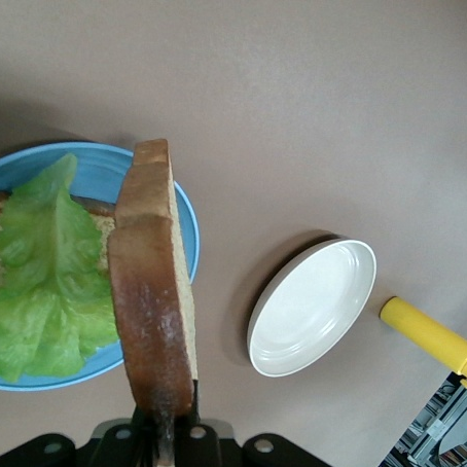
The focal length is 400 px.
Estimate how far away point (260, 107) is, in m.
0.32
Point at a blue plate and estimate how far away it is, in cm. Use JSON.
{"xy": [103, 167], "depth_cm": 26.8}
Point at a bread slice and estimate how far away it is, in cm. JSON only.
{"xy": [151, 287], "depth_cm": 10.3}
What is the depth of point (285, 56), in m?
0.31
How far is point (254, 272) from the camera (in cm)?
42.3
